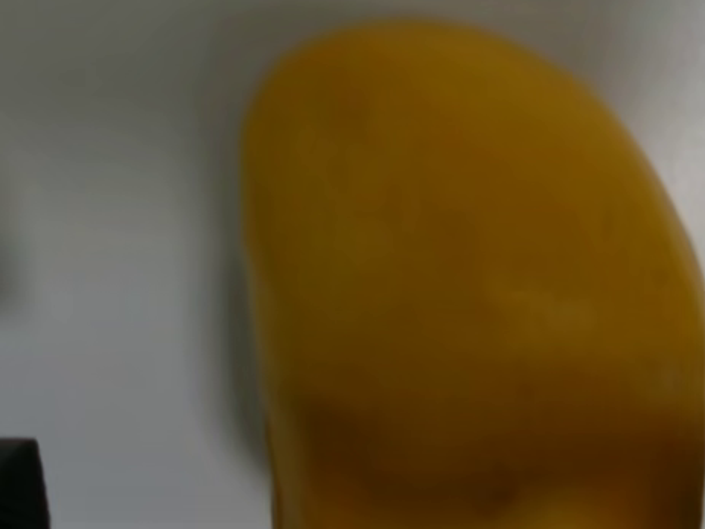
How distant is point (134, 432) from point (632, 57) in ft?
0.32

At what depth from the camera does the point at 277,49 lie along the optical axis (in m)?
0.13

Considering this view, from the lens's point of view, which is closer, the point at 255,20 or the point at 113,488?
the point at 255,20

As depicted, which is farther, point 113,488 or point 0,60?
point 113,488

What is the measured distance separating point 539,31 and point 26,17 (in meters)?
0.07

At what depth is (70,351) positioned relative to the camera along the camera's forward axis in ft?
0.49

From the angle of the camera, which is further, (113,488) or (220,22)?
(113,488)

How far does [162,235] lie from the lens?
0.14 meters

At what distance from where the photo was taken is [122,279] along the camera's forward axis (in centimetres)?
14.4

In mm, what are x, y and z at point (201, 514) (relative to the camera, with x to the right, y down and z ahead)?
(-27, 44, 164)

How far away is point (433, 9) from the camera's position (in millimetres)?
122

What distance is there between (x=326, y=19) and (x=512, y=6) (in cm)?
2.5

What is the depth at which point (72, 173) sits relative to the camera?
0.445ft

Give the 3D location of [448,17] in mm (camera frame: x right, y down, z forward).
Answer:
(13, -33, 122)

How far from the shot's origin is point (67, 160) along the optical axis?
0.441 ft

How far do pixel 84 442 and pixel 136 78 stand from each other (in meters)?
0.07

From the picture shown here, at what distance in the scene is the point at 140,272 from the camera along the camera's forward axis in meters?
0.14

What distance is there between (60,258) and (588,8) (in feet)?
0.28

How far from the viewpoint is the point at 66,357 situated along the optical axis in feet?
0.49

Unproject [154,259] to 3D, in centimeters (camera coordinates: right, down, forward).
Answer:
(-3.0, -0.1, 14.1)

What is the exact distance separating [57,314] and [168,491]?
0.123ft
